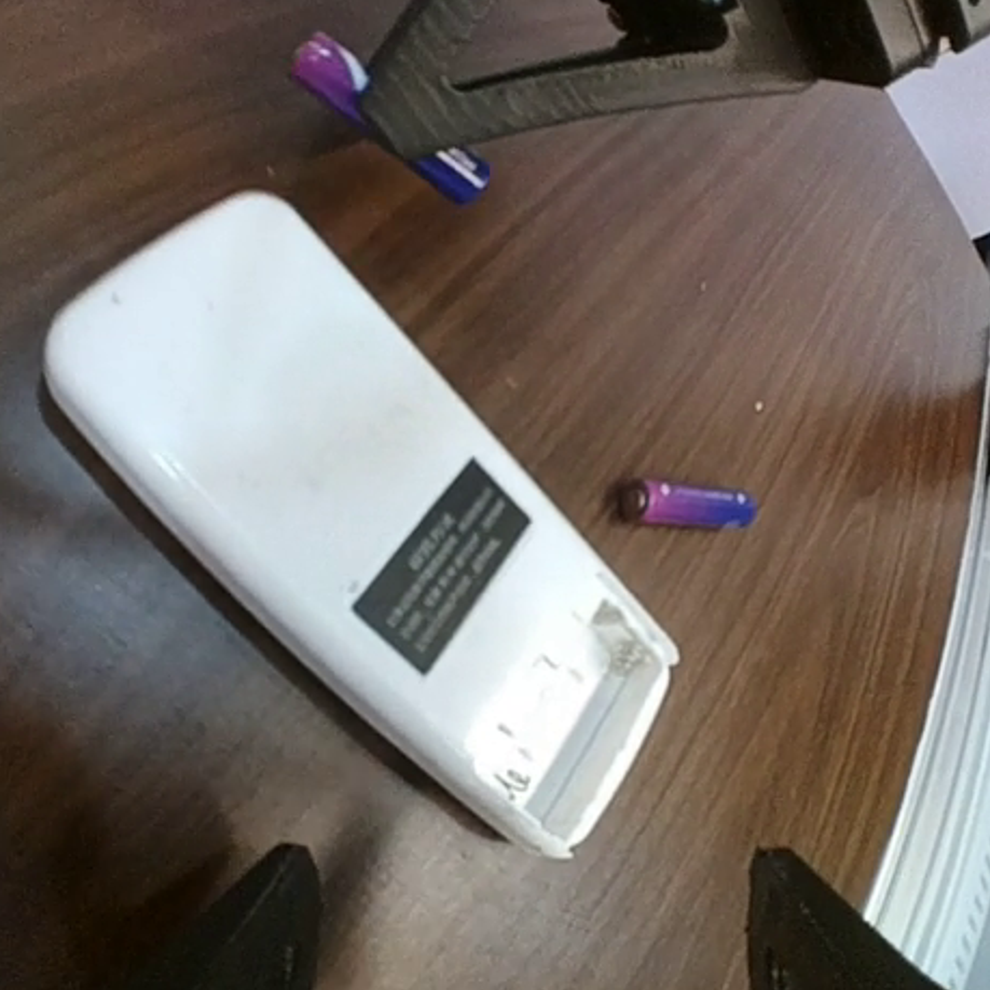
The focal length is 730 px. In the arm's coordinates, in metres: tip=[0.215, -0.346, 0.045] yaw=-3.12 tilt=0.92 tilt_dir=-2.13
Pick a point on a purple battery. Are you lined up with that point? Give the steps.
Purple battery: pixel (652, 501)
Where the gripper would land if lowered straight down: (403, 847)
Error right in the picture ~ 0.057 m
Error up in the picture ~ 0.077 m
Picture right, in the arm's axes = (cos(yaw), sin(yaw)) = (cos(-3.12), sin(-3.12)) = (-1.000, -0.022)
Picture up, in the arm's axes = (-sin(yaw), cos(yaw)) = (0.022, -1.000)
Move = error right * picture right + error up * picture up = 0.057 * (-1.000, -0.022) + 0.077 * (0.022, -1.000) = (-0.055, -0.078) m
New position = tip + move = (0.215, -0.346) + (-0.055, -0.078) = (0.160, -0.424) m
Length of the move = sqrt((-0.055)**2 + (-0.078)**2) = 0.095 m
Lined up (within 0.02 m)? 0.095 >= 0.02, so no
